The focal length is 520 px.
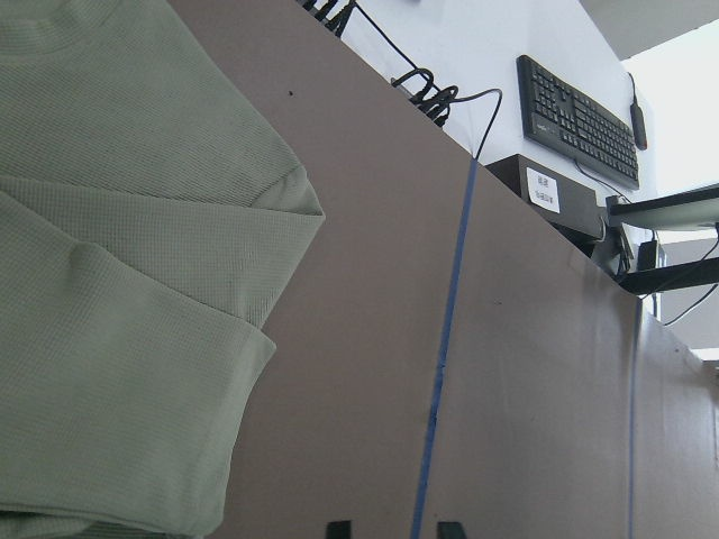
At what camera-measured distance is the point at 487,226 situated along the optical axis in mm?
544

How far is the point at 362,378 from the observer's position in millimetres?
394

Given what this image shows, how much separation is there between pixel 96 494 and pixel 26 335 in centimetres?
8.5

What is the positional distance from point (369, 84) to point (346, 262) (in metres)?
0.16

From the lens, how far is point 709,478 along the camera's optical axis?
879mm

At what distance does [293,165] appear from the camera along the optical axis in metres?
0.38

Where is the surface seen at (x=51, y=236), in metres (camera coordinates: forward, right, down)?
(0.264, -0.157, -0.018)

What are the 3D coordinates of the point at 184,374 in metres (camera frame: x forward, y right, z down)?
(0.302, -0.101, 0.059)

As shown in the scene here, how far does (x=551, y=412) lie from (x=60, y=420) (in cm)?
48.2

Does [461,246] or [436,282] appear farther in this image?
[461,246]

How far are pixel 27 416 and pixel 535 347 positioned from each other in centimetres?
47.4

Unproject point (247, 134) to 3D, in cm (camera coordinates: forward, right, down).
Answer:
(35.9, -7.7, -9.5)

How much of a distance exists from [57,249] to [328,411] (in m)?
0.20

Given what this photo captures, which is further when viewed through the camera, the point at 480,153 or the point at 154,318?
the point at 480,153

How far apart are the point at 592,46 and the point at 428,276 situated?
0.93 meters

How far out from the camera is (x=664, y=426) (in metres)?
0.78

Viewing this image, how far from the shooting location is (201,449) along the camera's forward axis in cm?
29.7

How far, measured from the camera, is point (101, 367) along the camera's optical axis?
0.887 ft

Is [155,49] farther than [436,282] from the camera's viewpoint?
No

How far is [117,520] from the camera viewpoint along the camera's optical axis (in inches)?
10.27

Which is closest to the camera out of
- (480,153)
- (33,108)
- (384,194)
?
(33,108)

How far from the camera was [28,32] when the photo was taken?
10.79 inches

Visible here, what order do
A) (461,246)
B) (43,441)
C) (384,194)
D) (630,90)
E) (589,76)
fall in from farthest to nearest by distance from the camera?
(630,90)
(589,76)
(461,246)
(384,194)
(43,441)
